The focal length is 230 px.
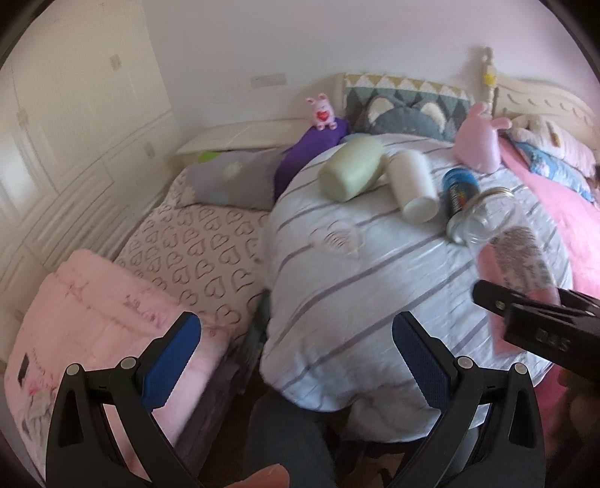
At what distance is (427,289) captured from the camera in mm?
223

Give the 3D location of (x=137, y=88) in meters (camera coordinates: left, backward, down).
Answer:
(1.207, -1.140, -1.208)

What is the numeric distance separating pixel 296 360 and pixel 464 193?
30.6 cm

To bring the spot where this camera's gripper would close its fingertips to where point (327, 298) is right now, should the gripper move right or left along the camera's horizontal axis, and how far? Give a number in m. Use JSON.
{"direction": "right", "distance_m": 0.034}

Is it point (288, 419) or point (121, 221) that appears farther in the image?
point (121, 221)

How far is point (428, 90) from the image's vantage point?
80.7 centimetres

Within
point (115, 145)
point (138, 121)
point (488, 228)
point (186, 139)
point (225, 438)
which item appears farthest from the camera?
point (186, 139)

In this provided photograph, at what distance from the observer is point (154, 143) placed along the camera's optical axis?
1483 millimetres

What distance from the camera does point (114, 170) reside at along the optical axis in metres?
1.21

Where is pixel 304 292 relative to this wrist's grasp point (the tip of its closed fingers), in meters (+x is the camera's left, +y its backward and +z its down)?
(-0.010, -0.128, 0.017)

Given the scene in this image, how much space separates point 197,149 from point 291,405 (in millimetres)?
1489

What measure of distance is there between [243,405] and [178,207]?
3.552 feet

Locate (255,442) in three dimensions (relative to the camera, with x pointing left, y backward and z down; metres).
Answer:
(0.067, -0.285, 0.333)

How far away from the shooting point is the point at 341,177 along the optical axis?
0.30m

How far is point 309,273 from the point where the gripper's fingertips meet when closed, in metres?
0.14

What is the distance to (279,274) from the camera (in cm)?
30.1

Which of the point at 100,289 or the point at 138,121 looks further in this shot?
the point at 138,121

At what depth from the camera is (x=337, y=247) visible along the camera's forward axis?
0.28 metres

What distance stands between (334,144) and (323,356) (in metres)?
0.83

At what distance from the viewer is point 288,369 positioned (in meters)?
0.27

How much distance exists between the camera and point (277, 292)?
0.30m

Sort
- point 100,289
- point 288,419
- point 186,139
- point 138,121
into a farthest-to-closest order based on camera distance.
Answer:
point 186,139, point 138,121, point 100,289, point 288,419

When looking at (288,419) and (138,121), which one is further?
(138,121)

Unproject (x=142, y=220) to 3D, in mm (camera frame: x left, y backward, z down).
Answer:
(1228, -1563, -215)

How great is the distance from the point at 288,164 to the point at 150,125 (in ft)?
4.82

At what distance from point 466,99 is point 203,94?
1.74 m

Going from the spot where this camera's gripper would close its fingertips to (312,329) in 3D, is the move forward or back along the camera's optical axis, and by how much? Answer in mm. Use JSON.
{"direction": "forward", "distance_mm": 112}
